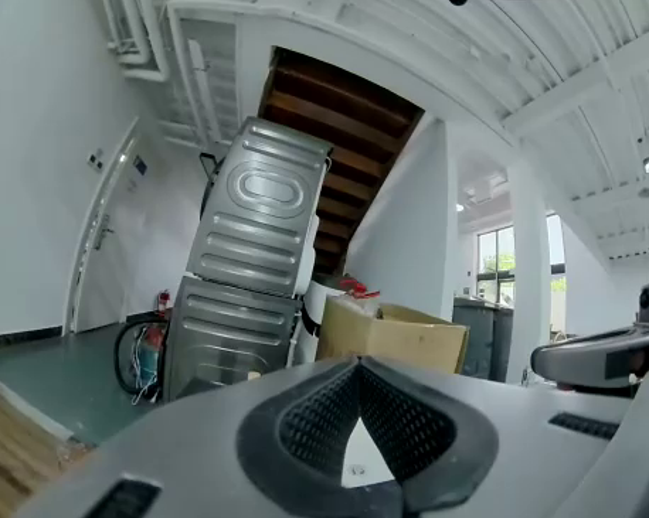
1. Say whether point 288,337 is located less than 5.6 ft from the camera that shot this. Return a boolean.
True
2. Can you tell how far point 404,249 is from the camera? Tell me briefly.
About 5.2 ft.
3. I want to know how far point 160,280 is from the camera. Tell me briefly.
8.8 ft from the camera.
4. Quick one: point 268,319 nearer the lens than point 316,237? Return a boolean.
True
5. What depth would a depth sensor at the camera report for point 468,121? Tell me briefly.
Around 4.1 ft.
